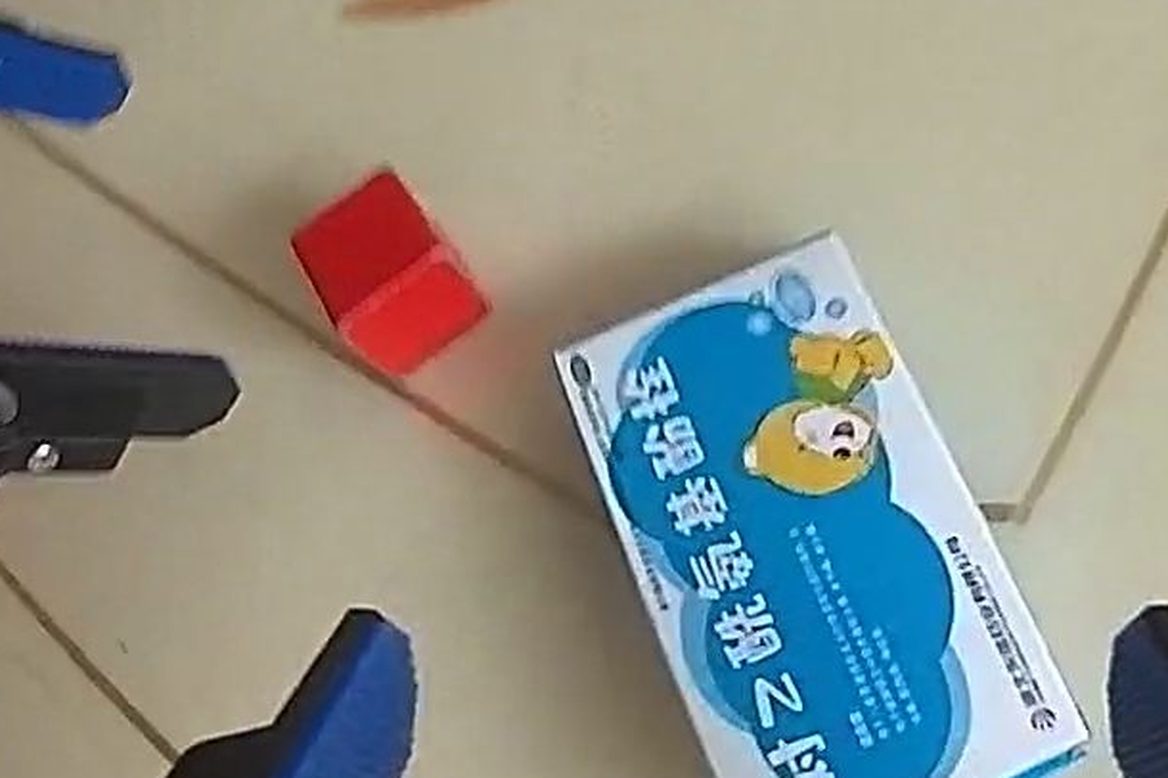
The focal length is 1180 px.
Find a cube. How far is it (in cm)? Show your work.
Pixel: (391, 271)
Edge pixels: (329, 203), (442, 353)
Span in the image = sqrt((442 - 329)^2 + (353 - 203)^2) = 188 px
Actual span: about 4.1 cm
Distance = focal length * actual span / span in the image = 1180 * 4.1 / 188 = 25.7 cm
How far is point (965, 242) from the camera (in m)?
0.249
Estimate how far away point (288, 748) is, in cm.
8.6
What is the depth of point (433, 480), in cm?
24.6
